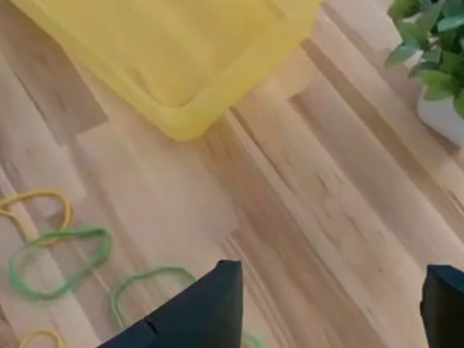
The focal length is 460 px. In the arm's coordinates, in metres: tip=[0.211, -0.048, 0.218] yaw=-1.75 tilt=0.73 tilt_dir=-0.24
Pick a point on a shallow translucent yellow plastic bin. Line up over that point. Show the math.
Shallow translucent yellow plastic bin: pixel (181, 16)
Going straight down, the gripper lands at: (291, 341)
Error right in the picture ≈ -0.101 m
Error up in the picture ≈ 0.279 m
Picture right, in the arm's axes = (cos(yaw), sin(yaw)) = (cos(-1.75), sin(-1.75)) = (-0.178, -0.984)
Picture up, in the arm's axes = (-sin(yaw), cos(yaw)) = (0.984, -0.178)
Move = error right · picture right + error up · picture up = -0.101 · (-0.178, -0.984) + 0.279 · (0.984, -0.178) = (0.293, 0.050) m
New position = tip + move = (0.211, -0.048) + (0.293, 0.050) = (0.504, 0.002) m
Distance to move = √(0.293² + 0.050²) = 0.297 m
Lined up to begin with (within 0.02 m)? 0.297 ≥ 0.02, so no
